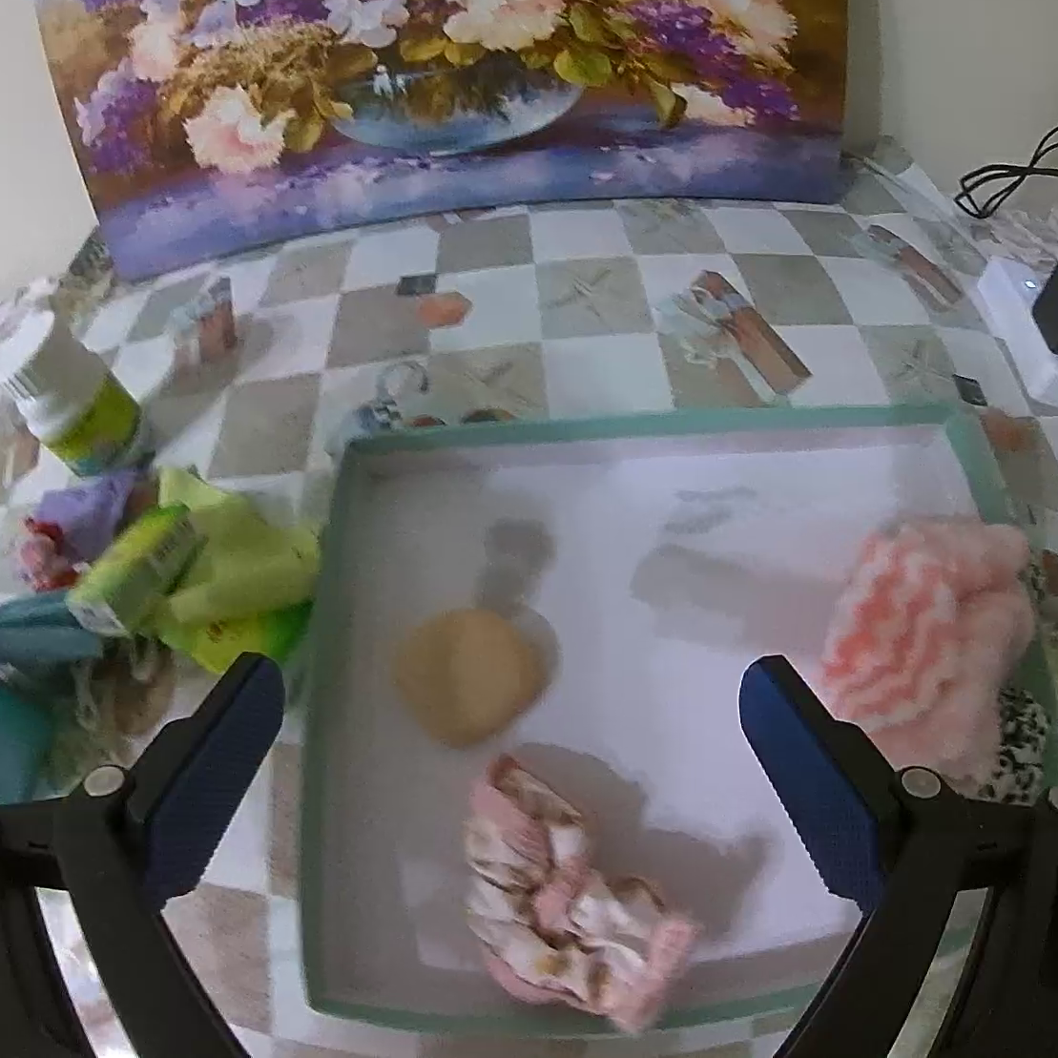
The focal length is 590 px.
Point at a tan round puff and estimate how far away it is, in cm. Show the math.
Pixel: (468, 674)
Edge pixels: (414, 719), (517, 625)
Size in pixels = √((517 − 414)² + (719 − 625)²) = 139 px
Real size ≈ 5.3 cm
Depth = focal length × real size / size in pixels = 590 × 5.3 / 139 = 22.5 cm
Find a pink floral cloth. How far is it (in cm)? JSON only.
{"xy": [573, 887], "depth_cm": 15.3}
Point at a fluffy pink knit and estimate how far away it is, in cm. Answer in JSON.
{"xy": [936, 630], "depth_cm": 15.2}
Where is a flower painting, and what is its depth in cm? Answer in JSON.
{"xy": [440, 29], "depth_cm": 29.3}
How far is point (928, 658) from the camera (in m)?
0.15
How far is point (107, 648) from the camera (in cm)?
24.2
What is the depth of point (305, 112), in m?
0.33
